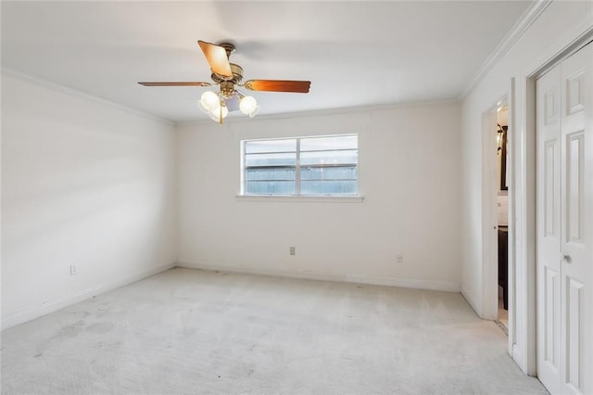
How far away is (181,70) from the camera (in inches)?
110

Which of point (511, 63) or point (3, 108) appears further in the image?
point (3, 108)

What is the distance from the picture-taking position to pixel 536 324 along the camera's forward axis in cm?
200

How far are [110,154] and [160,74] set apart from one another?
155 centimetres

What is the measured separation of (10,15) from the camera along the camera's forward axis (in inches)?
75.4

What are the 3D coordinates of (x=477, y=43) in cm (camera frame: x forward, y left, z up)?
(227, -140, 119)

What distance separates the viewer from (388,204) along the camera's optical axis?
156 inches

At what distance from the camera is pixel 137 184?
4203 millimetres

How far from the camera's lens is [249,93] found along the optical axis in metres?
3.45

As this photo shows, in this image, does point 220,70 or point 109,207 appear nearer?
point 220,70

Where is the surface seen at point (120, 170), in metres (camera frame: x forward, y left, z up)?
(3.94, 2.36, 0.37)

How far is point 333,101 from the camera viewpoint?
12.2 feet

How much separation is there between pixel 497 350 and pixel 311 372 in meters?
1.51

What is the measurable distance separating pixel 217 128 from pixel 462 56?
3489 mm

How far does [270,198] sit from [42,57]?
2.91 metres

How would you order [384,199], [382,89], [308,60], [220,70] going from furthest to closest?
[384,199] > [382,89] > [308,60] > [220,70]

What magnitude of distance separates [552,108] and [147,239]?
15.6 feet

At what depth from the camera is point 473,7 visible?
1.83 meters

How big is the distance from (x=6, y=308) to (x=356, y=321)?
331cm

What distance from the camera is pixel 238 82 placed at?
2.46 metres

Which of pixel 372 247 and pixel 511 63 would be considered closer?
pixel 511 63

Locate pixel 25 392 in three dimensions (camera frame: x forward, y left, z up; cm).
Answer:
(187, 173, -125)

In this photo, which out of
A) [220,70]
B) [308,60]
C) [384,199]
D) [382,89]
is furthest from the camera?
[384,199]
